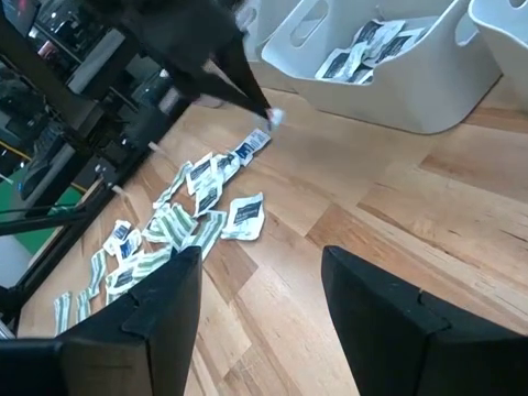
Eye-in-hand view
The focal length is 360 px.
**Question:** Must the jaws be moved left so they line up with the green-and-white strip sachet seen at (186, 168)?
**Answer:** Yes

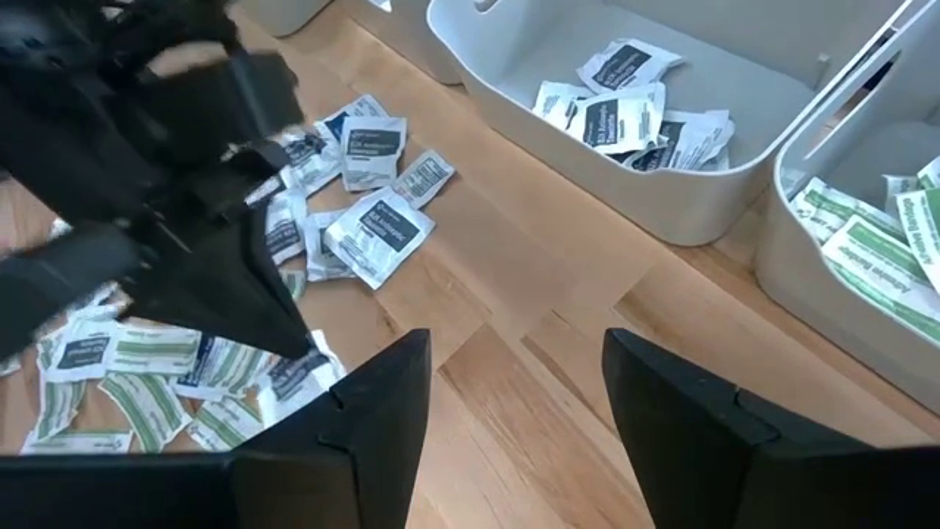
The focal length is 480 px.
**Question:** Must the jaws be moved left so they line up with the green-and-white strip sachet seen at (141, 396)?
**Answer:** Yes

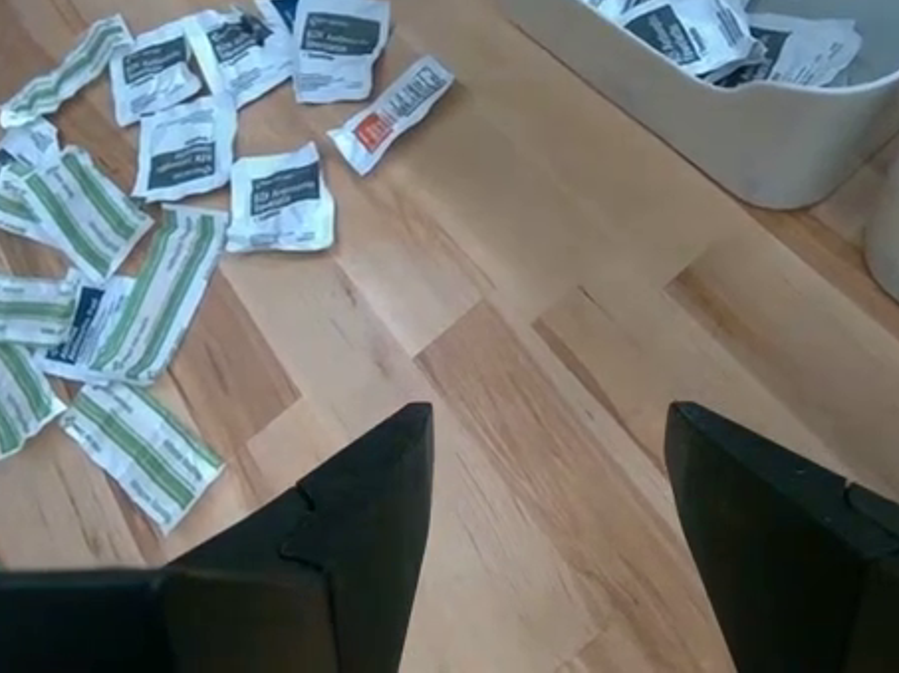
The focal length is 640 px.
**Question:** Must the jaws be moved left so they line up with the white sachet seen at (342, 20)?
**Answer:** Yes

